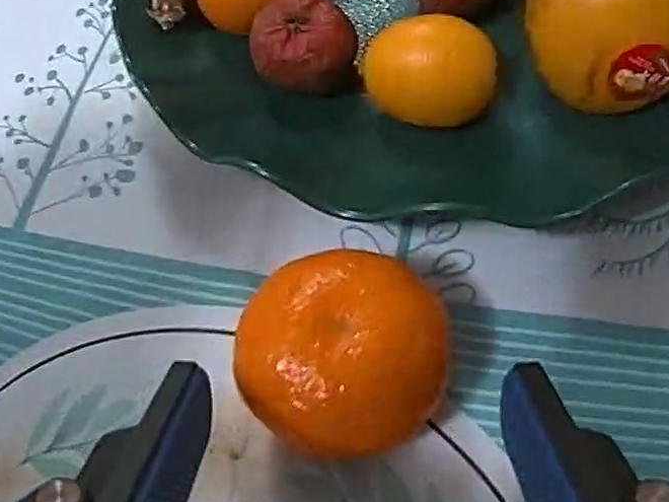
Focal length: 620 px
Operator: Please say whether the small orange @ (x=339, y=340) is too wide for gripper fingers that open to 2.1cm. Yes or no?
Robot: yes
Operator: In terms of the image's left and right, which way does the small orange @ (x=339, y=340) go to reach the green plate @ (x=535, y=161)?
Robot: right
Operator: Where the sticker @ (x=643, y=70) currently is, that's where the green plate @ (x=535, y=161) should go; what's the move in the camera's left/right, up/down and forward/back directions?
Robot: right 2.7cm, up 2.3cm and back 1.3cm
